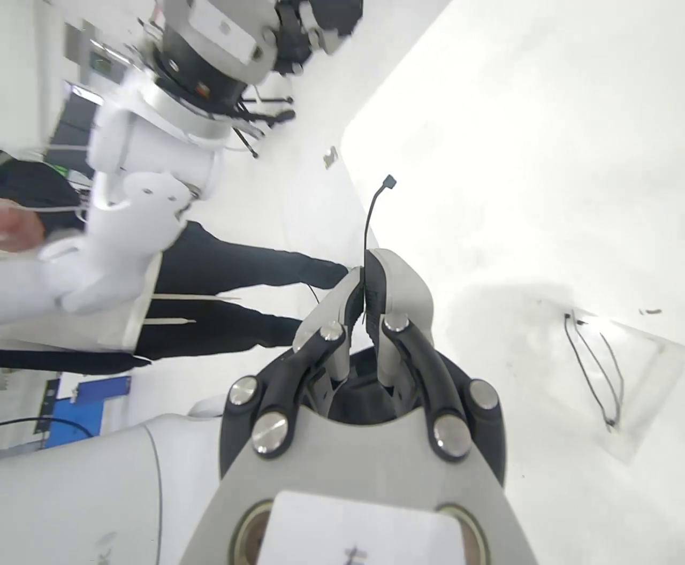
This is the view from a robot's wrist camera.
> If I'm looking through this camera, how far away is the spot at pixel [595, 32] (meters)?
0.242
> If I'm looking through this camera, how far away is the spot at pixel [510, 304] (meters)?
0.259
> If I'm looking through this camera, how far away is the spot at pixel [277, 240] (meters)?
1.960
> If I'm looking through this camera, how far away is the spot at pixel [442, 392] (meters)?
0.063
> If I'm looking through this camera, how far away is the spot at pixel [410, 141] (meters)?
0.376
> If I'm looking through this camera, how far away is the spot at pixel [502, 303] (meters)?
0.265
